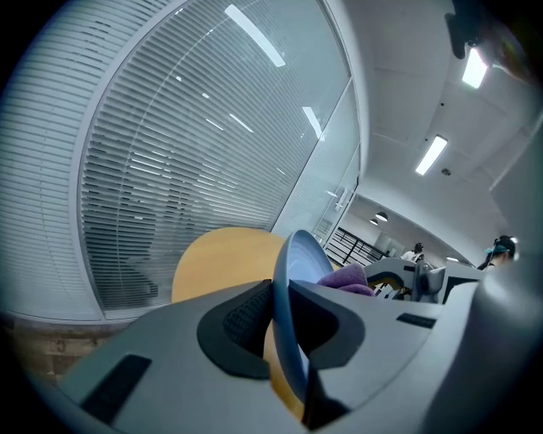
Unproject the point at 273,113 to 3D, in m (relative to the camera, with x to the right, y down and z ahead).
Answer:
(0.009, -0.525, 0.556)

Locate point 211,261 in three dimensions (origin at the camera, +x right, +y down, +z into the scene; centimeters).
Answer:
(-18.3, 13.6, 36.7)

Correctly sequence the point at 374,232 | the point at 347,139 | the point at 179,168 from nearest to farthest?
the point at 179,168, the point at 347,139, the point at 374,232

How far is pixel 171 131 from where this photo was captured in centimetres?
33.2

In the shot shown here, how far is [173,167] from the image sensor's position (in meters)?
0.396

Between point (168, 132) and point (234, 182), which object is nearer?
point (168, 132)

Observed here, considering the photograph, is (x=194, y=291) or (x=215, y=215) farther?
(x=215, y=215)

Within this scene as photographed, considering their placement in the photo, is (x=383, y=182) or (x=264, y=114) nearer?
(x=264, y=114)

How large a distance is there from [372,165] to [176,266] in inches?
182.22

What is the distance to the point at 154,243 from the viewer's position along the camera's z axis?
453 millimetres

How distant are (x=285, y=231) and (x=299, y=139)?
32.41 inches

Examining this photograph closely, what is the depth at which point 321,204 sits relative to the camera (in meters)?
1.672

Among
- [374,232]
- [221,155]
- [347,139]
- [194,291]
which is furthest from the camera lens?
[374,232]

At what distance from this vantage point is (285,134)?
68.0 centimetres

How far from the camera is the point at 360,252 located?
3.426 m

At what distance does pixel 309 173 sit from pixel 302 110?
0.511 metres

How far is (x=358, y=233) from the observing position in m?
5.431

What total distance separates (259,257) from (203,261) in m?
0.237

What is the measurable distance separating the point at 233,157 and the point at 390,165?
13.497ft

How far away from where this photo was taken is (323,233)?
2.673 metres

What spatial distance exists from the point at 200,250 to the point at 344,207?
11.289 ft

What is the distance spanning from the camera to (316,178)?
1.197m

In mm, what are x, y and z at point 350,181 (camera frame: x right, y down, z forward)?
(1555, -710, 2293)
